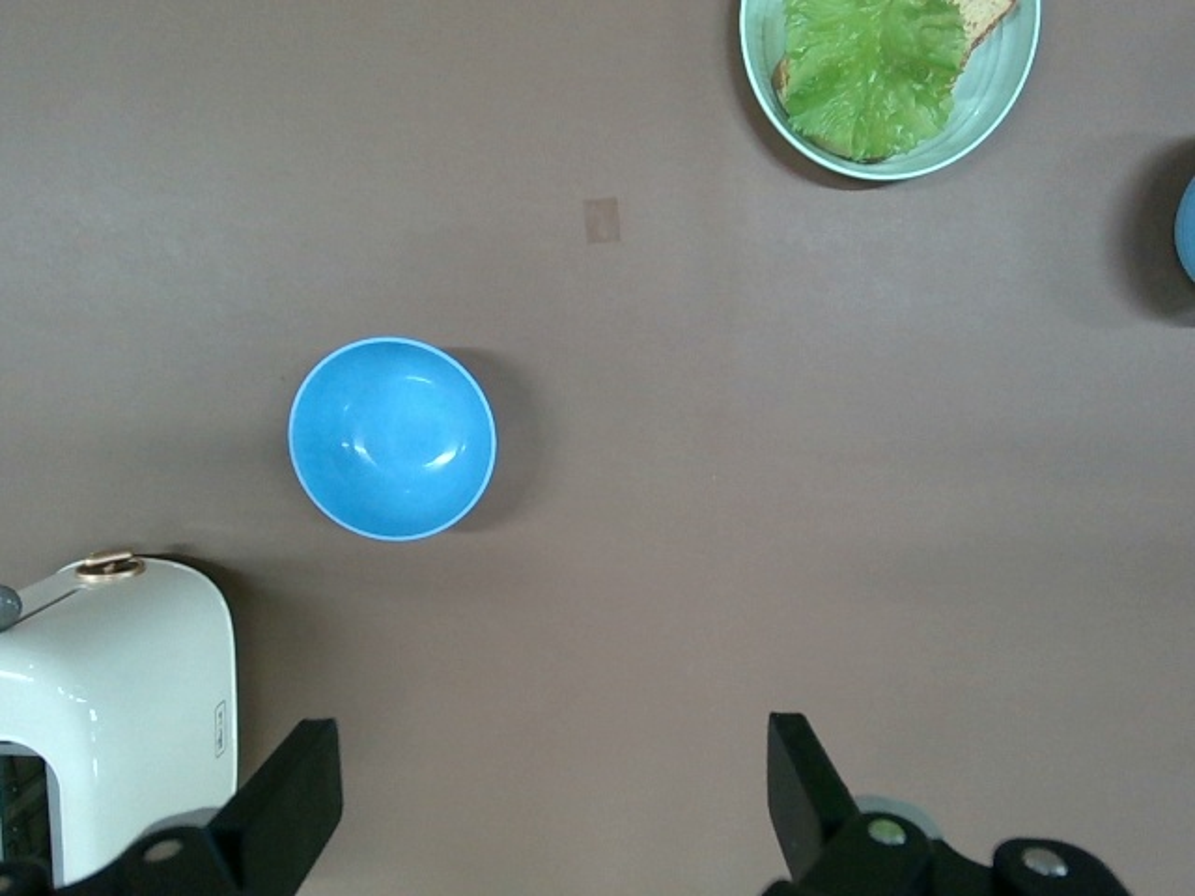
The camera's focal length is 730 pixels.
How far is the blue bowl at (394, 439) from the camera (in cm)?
48.0
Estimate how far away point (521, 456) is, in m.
0.532
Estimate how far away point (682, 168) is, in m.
0.500
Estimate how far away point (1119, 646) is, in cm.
57.1
